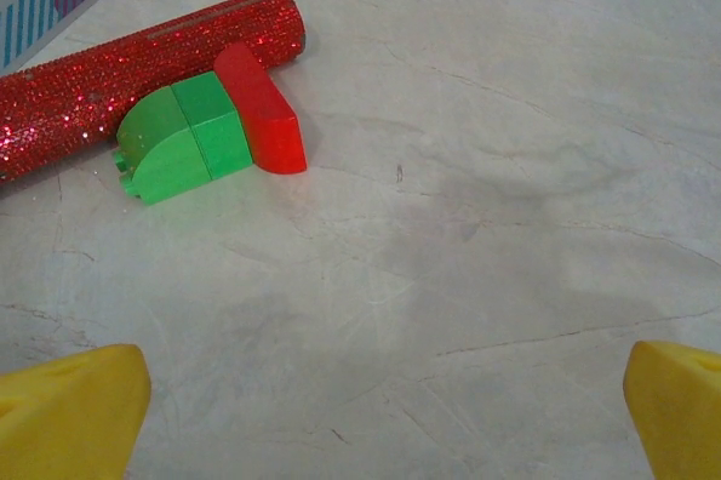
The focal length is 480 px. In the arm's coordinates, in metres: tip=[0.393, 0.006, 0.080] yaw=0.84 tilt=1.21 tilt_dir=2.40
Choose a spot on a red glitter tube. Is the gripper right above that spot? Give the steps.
Red glitter tube: at (63, 104)
Going straight down, the gripper lands at: (379, 457)
Offset right in the picture ~ -0.129 m
Offset up in the picture ~ 0.120 m
Picture right, in the arm's axes = (cos(yaw), sin(yaw)) = (cos(0.84), sin(0.84)) = (0.667, 0.745)
Picture up, in the arm's axes = (-sin(yaw), cos(yaw)) = (-0.745, 0.667)
Move = offset right * picture right + offset up * picture up = -0.129 * (0.667, 0.745) + 0.120 * (-0.745, 0.667) = (-0.175, -0.016) m
Goal = tip + move = (0.393, 0.006) + (-0.175, -0.016) = (0.218, -0.010) m
Length of the move = sqrt((-0.175)**2 + (-0.016)**2) = 0.176 m
Lined up (within 0.02 m)? 0.176 >= 0.02, so no
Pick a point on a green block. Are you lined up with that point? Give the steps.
Green block: at (209, 109)
Going straight down, the gripper lands at: (379, 457)
Offset right in the picture ~ -0.069 m
Offset up in the picture ~ 0.117 m
Picture right, in the arm's axes = (cos(yaw), sin(yaw)) = (cos(0.84), sin(0.84)) = (0.667, 0.745)
Picture up, in the arm's axes = (-sin(yaw), cos(yaw)) = (-0.745, 0.667)
Move = offset right * picture right + offset up * picture up = -0.069 * (0.667, 0.745) + 0.117 * (-0.745, 0.667) = (-0.133, 0.027) m
Goal = tip + move = (0.393, 0.006) + (-0.133, 0.027) = (0.260, 0.033) m
Length of the move = sqrt((-0.133)**2 + 0.027**2) = 0.136 m
Lined up (within 0.02 m)? 0.136 >= 0.02, so no
